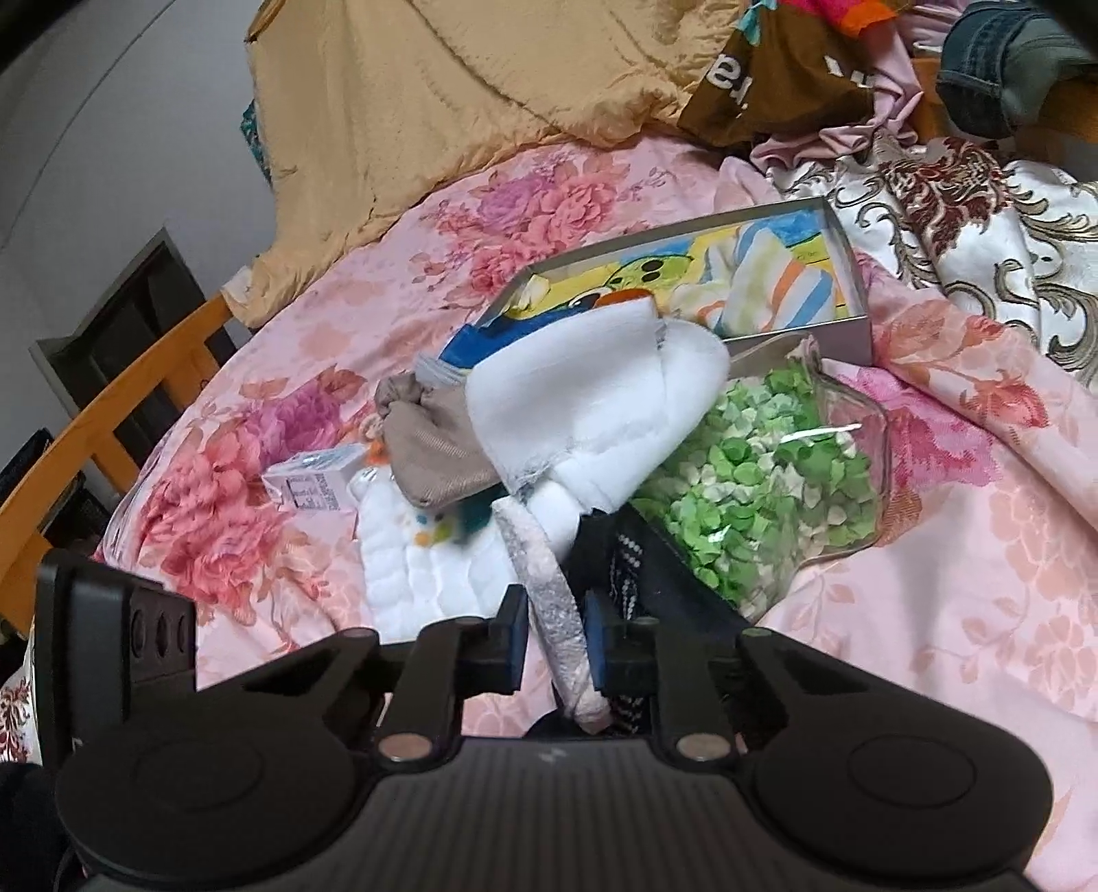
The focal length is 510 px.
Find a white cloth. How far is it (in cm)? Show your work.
Location: (581, 385)
Edge pixels: (476, 434), (660, 350)
Size in the image = sqrt((660 - 476)**2 + (434 - 350)**2) = 202 px
True size ~ 8.2 cm
Depth = focal length * true size / size in the image = 510 * 8.2 / 202 = 20.7 cm
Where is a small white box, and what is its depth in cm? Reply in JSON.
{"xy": [310, 481], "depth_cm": 37.3}
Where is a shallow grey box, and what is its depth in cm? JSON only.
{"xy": [844, 339], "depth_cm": 25.4}
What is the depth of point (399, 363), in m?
0.545
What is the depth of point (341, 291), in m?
0.701
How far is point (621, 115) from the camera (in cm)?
62.4
